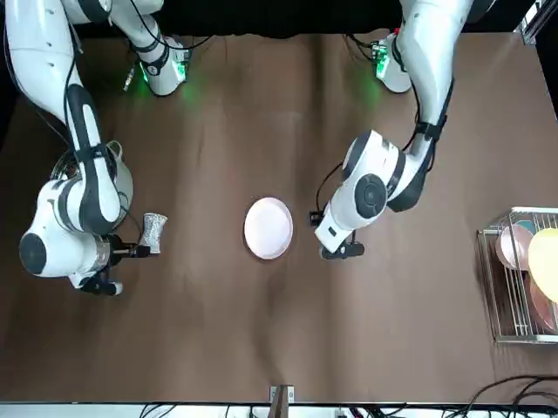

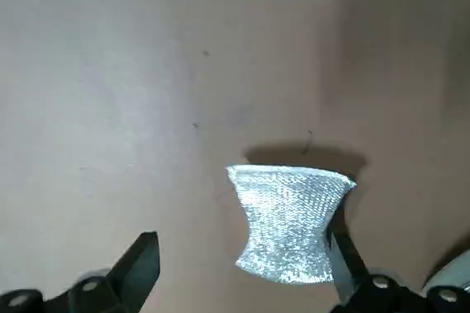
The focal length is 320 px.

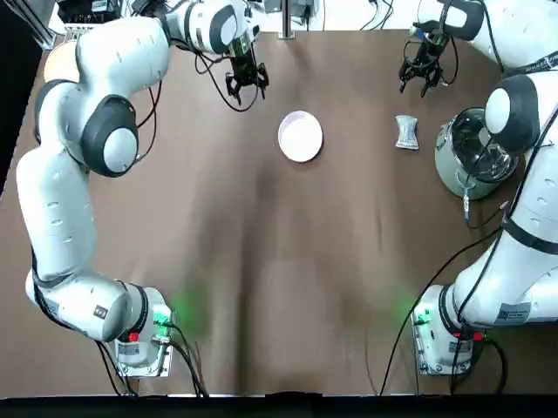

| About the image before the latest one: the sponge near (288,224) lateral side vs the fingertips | right |
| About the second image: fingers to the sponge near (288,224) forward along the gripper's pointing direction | 0.11 meters |
